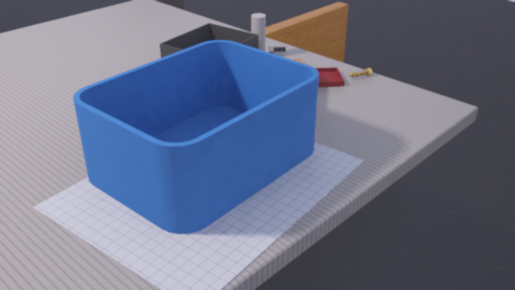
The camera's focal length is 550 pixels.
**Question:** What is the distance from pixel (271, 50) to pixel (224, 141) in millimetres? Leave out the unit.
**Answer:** 547

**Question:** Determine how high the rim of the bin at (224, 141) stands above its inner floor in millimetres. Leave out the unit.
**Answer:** 115

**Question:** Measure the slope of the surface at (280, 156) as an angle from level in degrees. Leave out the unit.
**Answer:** 90

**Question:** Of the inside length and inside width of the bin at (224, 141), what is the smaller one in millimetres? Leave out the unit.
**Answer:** 201

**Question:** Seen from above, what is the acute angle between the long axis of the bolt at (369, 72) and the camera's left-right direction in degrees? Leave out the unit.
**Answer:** 23

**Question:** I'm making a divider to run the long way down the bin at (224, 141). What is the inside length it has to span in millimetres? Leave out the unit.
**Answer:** 273

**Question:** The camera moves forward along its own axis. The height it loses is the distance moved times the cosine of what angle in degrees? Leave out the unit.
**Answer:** 59

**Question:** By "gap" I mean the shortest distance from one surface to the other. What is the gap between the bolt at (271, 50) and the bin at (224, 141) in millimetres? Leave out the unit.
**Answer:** 259

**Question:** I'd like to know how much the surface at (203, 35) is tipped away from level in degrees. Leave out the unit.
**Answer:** 90

